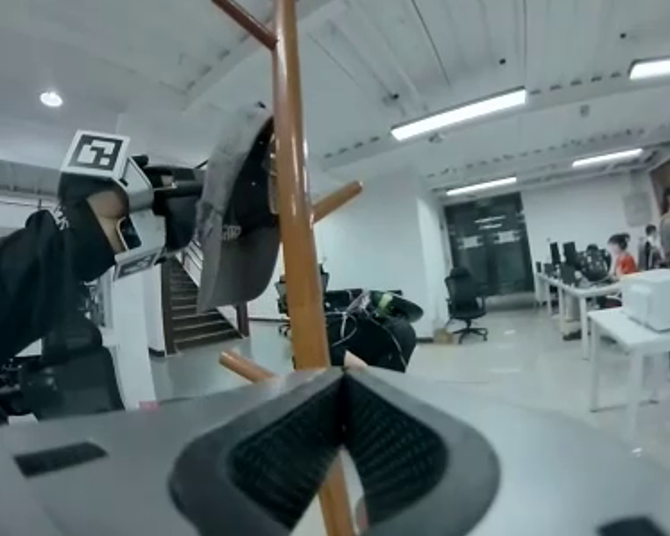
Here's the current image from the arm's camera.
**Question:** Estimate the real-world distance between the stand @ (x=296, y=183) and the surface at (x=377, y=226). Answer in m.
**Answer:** 4.16

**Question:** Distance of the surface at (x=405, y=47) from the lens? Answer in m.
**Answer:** 1.56

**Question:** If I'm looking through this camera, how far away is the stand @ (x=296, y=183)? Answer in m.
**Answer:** 0.24

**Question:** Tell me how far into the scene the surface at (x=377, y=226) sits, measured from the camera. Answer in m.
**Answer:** 4.30

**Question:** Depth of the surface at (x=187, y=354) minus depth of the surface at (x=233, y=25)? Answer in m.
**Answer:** 2.42

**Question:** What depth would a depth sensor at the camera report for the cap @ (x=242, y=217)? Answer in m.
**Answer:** 0.28

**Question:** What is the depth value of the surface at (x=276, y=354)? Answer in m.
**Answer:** 3.60

